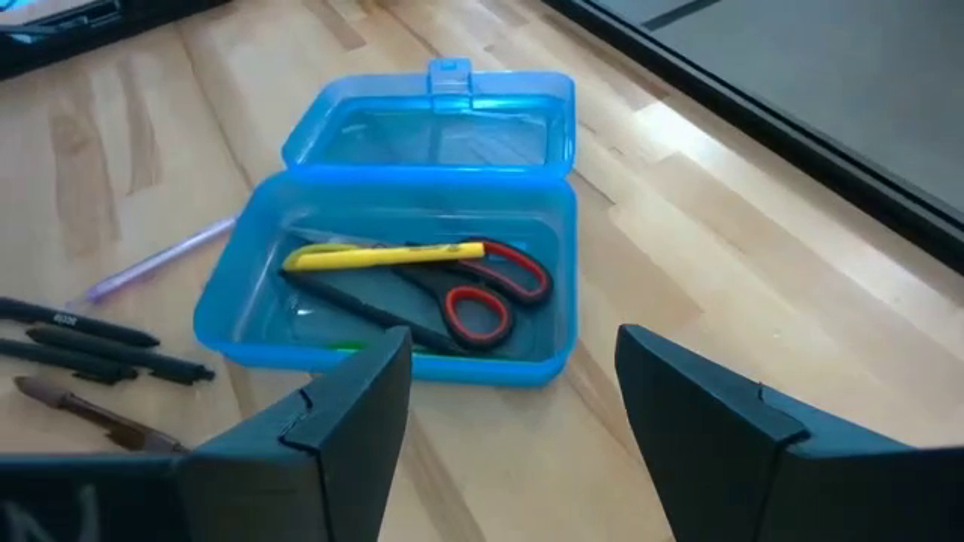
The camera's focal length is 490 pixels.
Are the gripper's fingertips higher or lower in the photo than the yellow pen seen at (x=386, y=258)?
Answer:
Lower.
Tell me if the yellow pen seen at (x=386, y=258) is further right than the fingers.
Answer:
Nope.
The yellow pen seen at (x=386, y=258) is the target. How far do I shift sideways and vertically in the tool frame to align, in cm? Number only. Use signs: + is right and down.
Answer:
[-7.0, 4.8]
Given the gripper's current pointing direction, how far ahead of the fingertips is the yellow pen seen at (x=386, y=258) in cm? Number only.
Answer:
20.2
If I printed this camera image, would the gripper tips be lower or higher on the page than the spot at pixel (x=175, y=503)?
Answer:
Higher.
